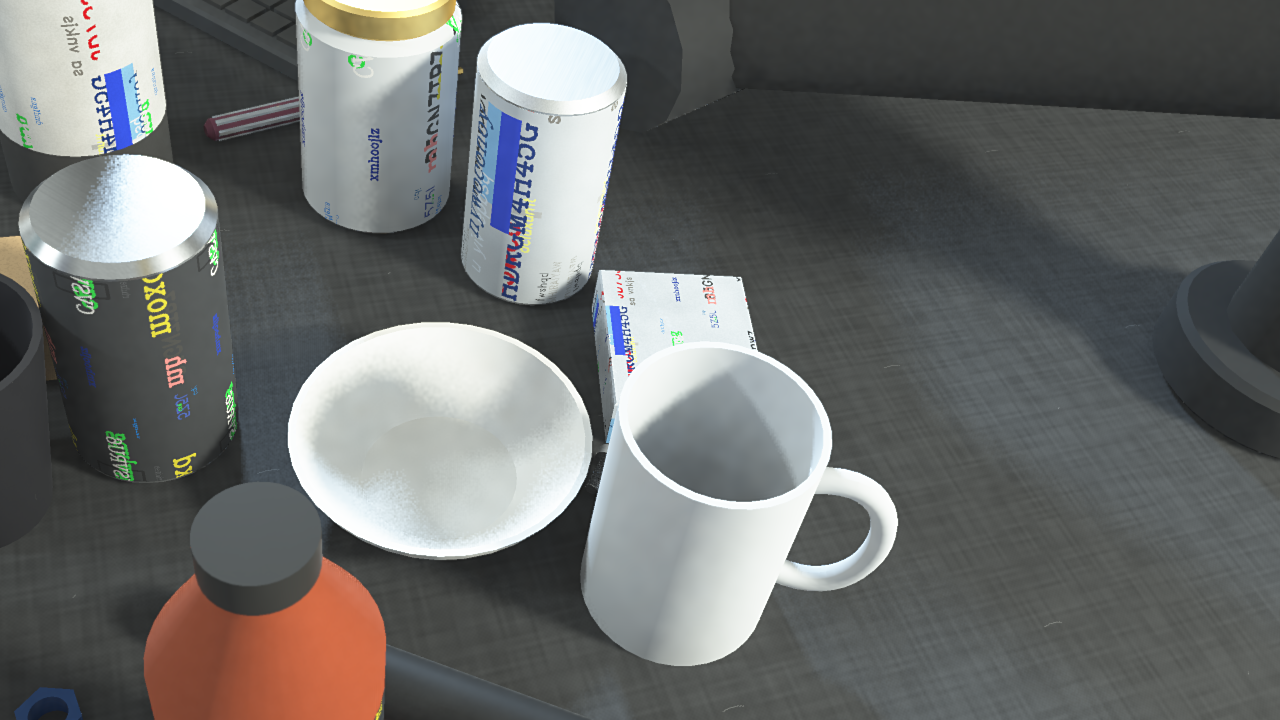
Operator: Pixel (286, 540) and the bowl @ (440, 440): distance, in centimeters?
Robot: 24.8
Operator: Pixel (1262, 222) and the can @ (539, 161): distance, in centimeters?
Robot: 47.9
Operator: The mug @ (702, 550) and pixel (199, 292): distance, in centimeters?
Robot: 20.3
Operator: Pixel (383, 513) and pixel (28, 237): distance, in centimeters?
Robot: 17.1
Operator: Pixel (749, 303) and pixel (108, 397): distance, in centimeters?
Robot: 31.2
